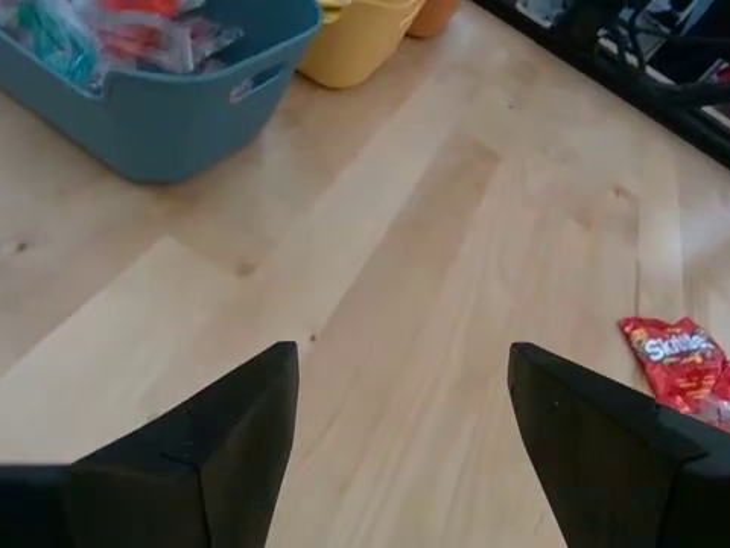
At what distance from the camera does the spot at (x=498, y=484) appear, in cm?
Depth: 24.3 centimetres.

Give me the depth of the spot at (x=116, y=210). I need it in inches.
The camera is 9.9 inches from the spot at (x=116, y=210).

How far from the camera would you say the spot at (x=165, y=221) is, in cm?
Estimated at 25.9 centimetres.

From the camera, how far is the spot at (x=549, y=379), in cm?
I'd estimate 9.0 centimetres.

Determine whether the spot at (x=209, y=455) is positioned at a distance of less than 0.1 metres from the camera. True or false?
true

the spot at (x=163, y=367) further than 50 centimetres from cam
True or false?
false

